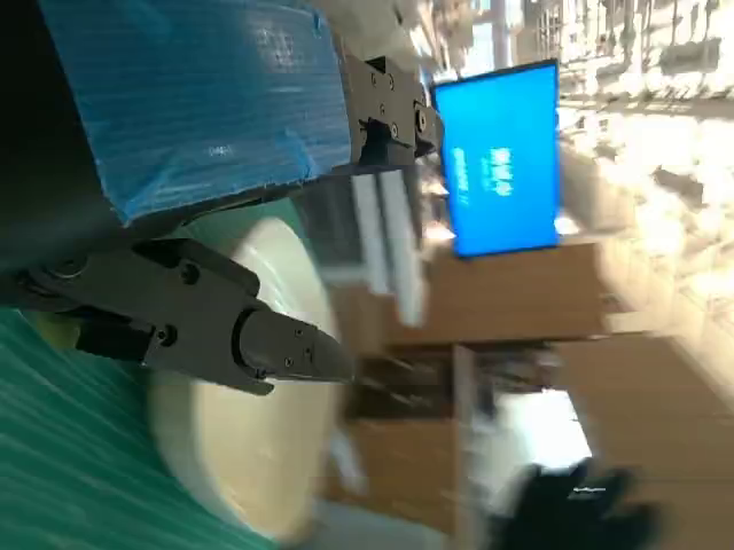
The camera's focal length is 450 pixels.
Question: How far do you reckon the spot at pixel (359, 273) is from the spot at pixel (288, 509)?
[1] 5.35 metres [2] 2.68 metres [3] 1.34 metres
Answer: 3

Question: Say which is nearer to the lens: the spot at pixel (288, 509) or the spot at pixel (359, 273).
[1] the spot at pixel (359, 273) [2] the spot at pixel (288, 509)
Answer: 2

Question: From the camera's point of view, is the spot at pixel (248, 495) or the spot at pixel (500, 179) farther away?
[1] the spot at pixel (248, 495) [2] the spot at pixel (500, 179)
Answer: 2

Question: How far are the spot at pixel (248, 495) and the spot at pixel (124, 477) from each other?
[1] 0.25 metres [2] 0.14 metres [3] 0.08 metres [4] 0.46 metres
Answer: 2

